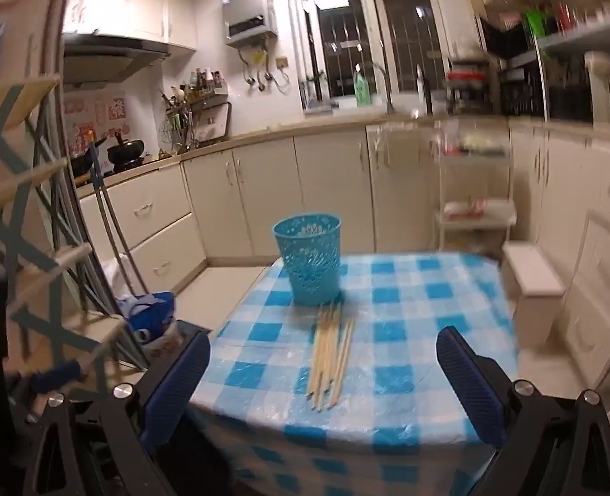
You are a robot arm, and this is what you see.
Can you tell how far the surface at [366, 80] is from the camera (meters)? 1.64
How far is the surface at [539, 182] from the surface at [131, 196] (meters)? 1.89
Depth of the surface at [396, 38] from the viewer (meters)? 1.48
Camera-to-surface at [277, 217] range (meters)? 1.59
If I'm looking through this camera, how far away is the surface at [134, 59] (meters)? 1.21
distance camera the surface at [539, 182]
(in meters) 0.82
